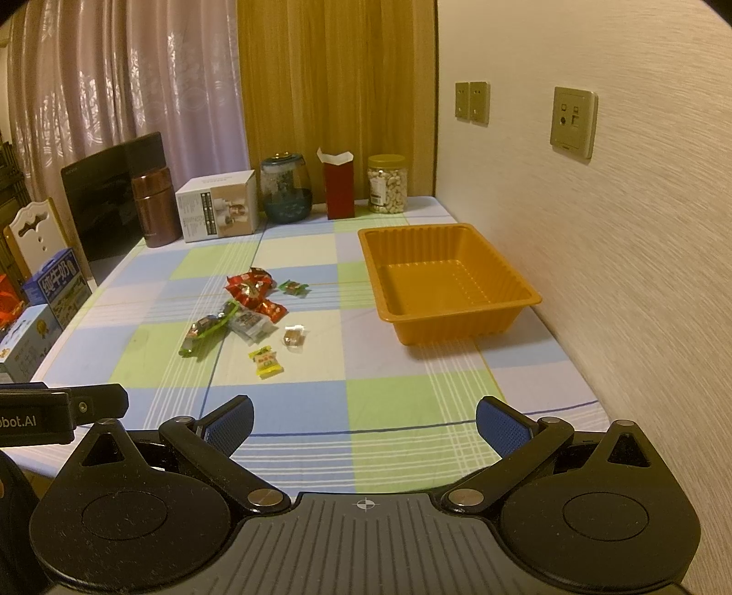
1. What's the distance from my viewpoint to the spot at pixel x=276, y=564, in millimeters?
40
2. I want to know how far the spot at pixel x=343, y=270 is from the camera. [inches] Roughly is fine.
24
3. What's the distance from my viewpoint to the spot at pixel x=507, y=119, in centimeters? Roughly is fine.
47
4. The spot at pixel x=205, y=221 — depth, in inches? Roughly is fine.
29
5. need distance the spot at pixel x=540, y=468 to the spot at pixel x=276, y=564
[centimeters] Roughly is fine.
6
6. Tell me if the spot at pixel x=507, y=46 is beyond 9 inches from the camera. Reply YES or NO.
YES
